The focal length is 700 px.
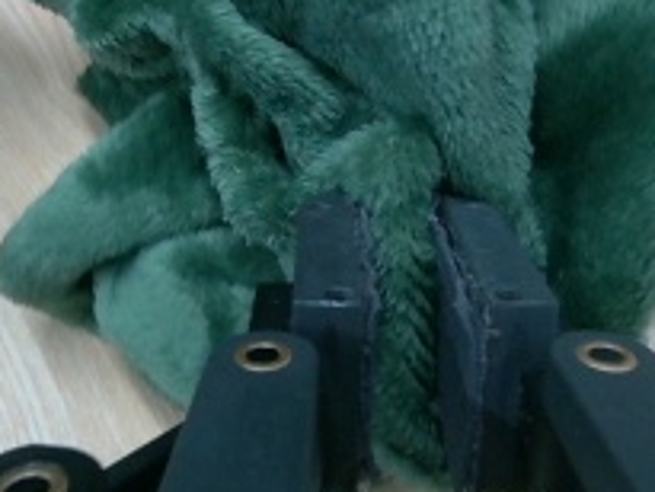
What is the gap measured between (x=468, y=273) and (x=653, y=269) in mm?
41

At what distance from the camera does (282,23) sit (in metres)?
0.114

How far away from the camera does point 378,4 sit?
103mm

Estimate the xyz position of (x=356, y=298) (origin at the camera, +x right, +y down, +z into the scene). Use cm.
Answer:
(0.3, 0.6, 7.5)

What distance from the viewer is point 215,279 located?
0.113 m

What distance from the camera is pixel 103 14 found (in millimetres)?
144

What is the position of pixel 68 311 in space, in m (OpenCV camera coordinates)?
(-0.055, 0.014, 0.148)

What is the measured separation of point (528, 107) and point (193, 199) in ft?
0.201

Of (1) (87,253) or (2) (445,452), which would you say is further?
(1) (87,253)

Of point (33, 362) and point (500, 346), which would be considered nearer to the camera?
point (500, 346)

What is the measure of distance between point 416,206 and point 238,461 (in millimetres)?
47

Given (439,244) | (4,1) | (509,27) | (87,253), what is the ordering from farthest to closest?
1. (4,1)
2. (87,253)
3. (509,27)
4. (439,244)

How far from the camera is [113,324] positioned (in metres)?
0.129

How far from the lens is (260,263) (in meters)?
0.114

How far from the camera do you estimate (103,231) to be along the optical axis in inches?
5.02

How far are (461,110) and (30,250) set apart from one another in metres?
0.084

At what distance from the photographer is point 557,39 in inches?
4.38

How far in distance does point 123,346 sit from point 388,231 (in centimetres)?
5.6

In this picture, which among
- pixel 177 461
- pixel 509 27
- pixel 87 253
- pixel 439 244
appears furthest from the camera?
pixel 87 253

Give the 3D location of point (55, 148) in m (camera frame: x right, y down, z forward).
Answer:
(-0.075, -0.027, 0.190)

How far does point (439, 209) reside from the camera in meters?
0.095

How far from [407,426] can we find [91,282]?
0.257 ft

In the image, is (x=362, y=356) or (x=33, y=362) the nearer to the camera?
(x=362, y=356)
